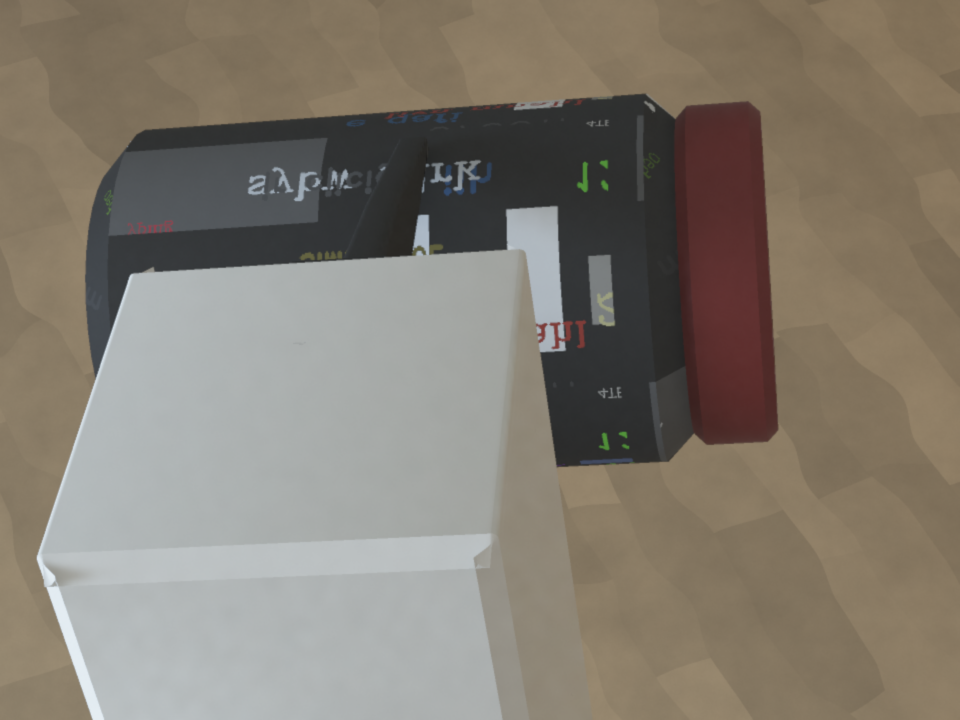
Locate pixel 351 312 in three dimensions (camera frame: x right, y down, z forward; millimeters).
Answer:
(-17, -6, 289)

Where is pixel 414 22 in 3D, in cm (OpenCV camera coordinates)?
(-6.5, -33.5, 217.6)

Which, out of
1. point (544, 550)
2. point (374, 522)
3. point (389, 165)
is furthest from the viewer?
point (389, 165)

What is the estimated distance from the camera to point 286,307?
0.291 m

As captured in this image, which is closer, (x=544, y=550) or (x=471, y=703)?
(x=471, y=703)

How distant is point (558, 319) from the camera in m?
0.368

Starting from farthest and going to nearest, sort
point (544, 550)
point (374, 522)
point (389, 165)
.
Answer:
1. point (389, 165)
2. point (544, 550)
3. point (374, 522)

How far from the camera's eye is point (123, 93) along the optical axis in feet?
6.885

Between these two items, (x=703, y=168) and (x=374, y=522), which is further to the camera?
(x=703, y=168)

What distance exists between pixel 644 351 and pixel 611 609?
1.412m

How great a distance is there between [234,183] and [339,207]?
0.79 inches

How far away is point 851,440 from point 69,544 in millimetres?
1660

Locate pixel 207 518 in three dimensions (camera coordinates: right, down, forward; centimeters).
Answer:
(-3.2, 1.9, 26.0)

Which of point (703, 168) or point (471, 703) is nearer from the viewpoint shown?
point (471, 703)

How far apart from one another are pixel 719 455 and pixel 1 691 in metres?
0.623

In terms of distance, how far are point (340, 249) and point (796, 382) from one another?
1571 mm

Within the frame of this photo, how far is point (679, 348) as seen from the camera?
0.372 metres

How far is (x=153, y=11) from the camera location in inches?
85.45

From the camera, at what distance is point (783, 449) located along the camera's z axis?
1.869m

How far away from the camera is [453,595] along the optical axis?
0.834 feet

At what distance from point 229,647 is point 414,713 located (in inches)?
0.95

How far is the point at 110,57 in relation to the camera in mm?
2128

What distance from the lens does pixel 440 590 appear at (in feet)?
0.833
